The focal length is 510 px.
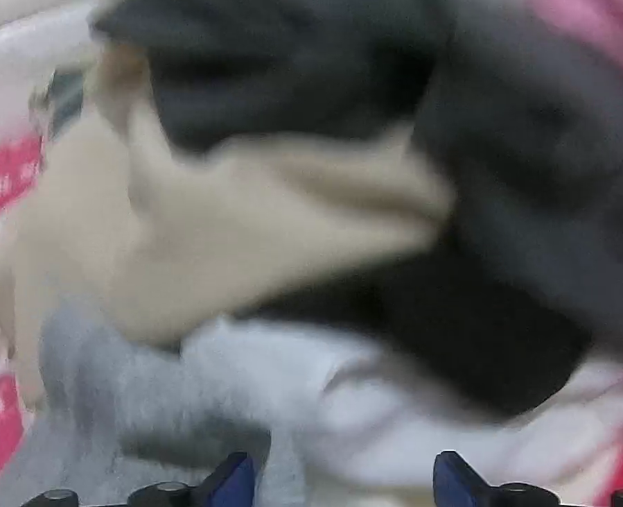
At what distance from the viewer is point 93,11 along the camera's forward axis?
0.79m

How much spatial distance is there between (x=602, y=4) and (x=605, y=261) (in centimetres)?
20.5

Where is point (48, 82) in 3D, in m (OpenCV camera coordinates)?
(-0.437, -0.300, 0.758)

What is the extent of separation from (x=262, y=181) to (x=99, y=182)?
0.11m

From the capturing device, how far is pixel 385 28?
0.18 meters

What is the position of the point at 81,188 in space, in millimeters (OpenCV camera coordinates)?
(-115, -36, 243)

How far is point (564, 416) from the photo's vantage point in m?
0.18

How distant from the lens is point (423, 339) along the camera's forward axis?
0.538ft

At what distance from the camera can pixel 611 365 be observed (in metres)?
0.18

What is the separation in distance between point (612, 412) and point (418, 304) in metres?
0.11

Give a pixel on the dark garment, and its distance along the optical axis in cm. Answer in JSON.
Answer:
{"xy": [349, 64], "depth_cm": 18.1}

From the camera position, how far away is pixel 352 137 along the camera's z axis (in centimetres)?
18.4

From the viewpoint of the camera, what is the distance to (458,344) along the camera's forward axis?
0.16 metres

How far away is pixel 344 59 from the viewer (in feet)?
0.59

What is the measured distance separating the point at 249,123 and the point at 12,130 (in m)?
0.78
